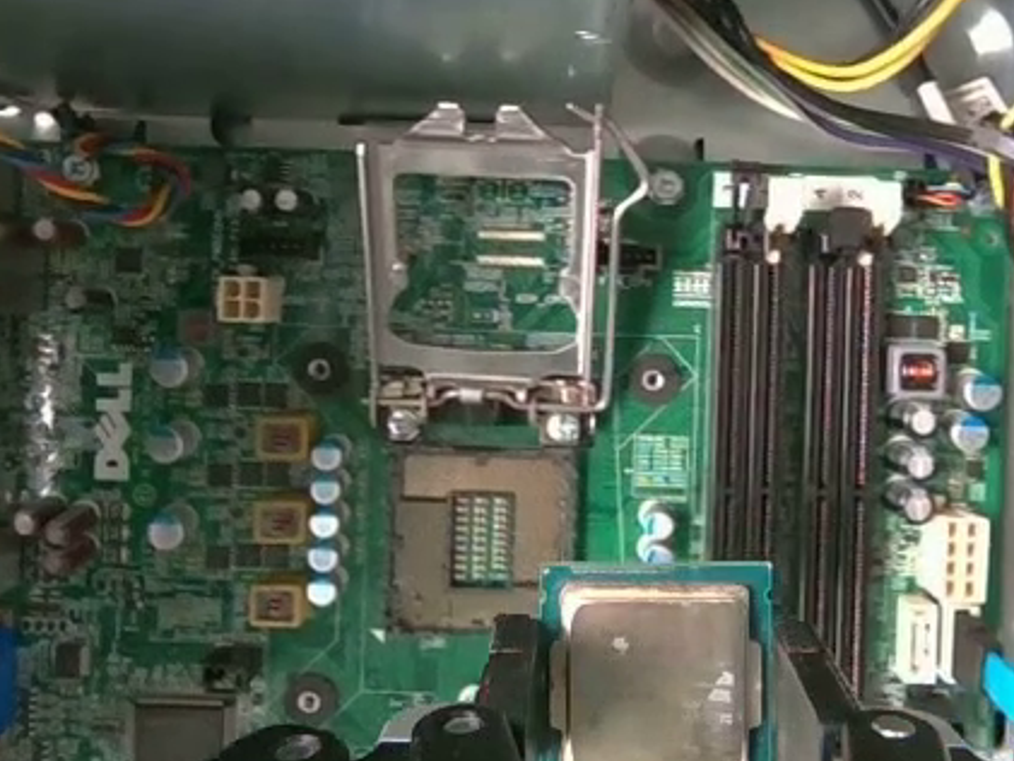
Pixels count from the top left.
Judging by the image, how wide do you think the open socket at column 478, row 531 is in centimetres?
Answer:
Roughly 4.0 cm
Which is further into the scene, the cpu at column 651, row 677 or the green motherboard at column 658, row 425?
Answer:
The green motherboard
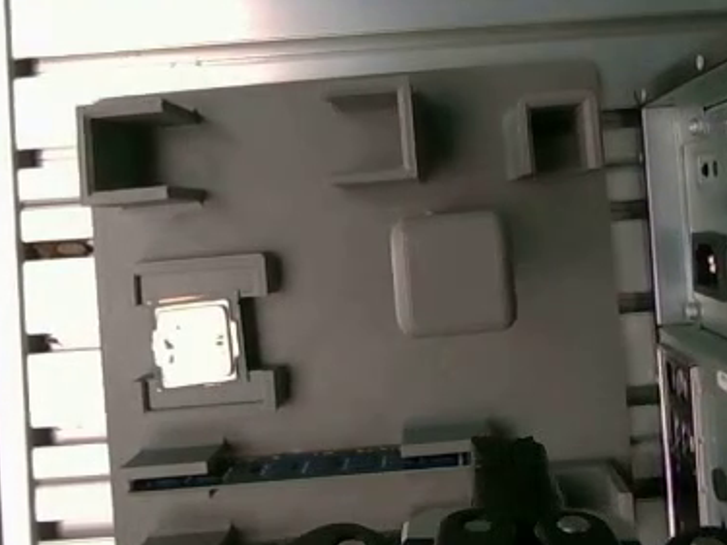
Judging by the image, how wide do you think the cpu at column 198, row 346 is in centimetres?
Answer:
Roughly 3.4 cm
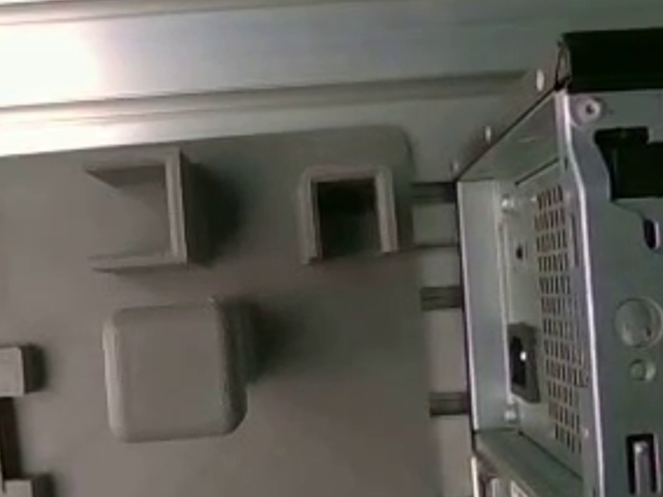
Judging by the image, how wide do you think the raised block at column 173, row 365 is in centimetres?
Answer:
Roughly 3.1 cm
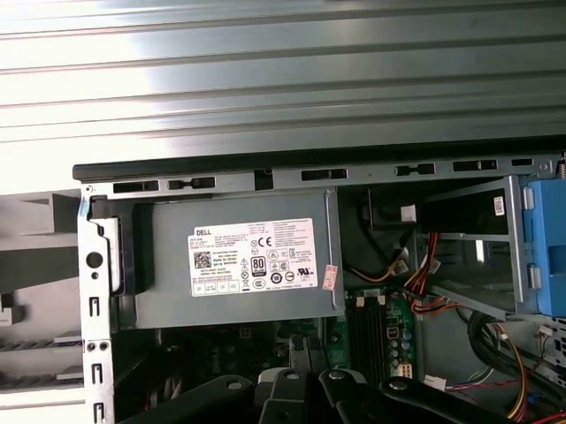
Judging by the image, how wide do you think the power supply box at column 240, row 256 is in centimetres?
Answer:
Roughly 7.6 cm
